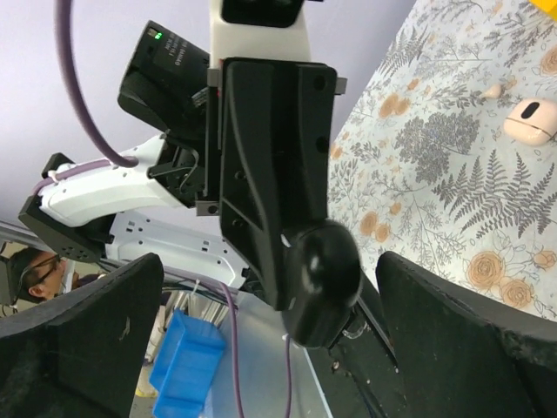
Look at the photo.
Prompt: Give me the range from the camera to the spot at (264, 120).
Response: Looks like 0.189 m.

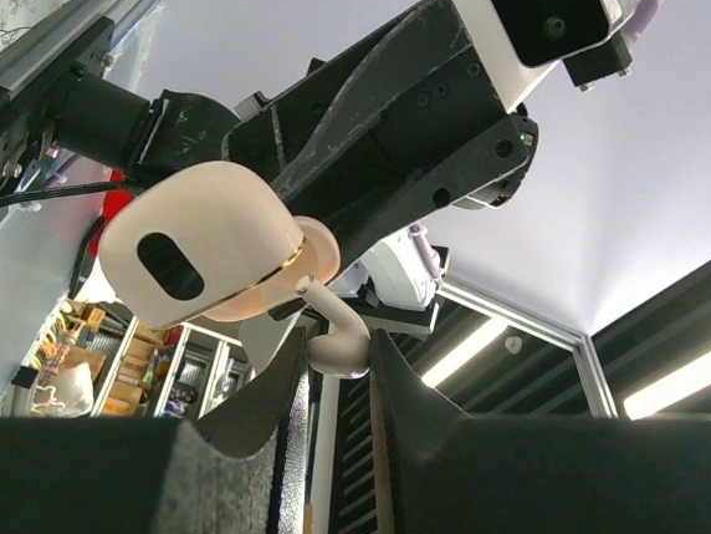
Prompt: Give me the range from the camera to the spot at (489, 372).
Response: Looks like 3.396 m.

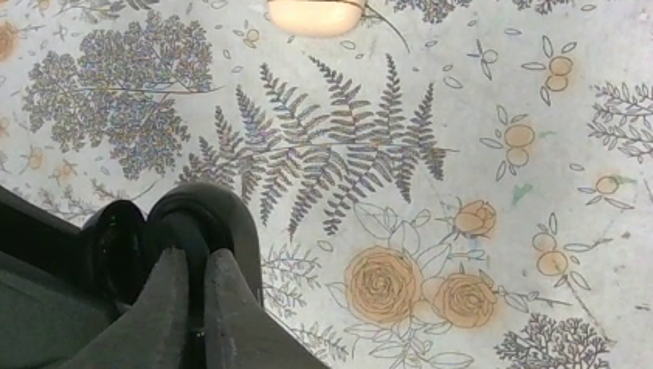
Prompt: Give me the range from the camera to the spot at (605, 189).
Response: Looks like 0.326 m.

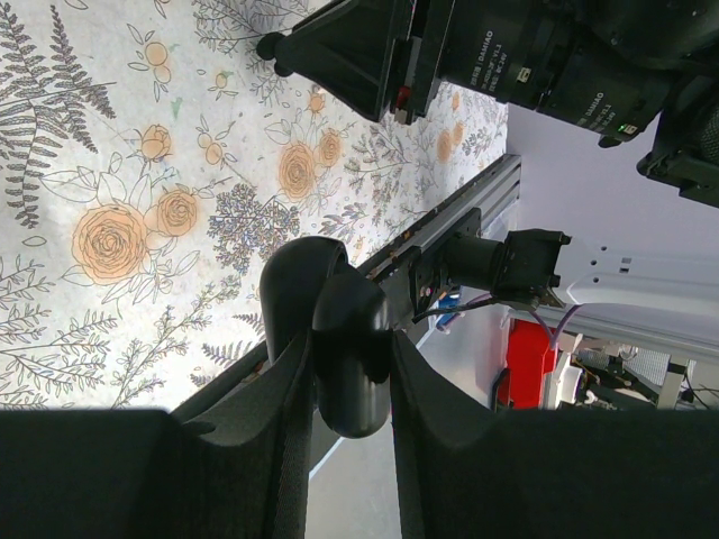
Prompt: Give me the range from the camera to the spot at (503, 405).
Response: Looks like 1.004 m.

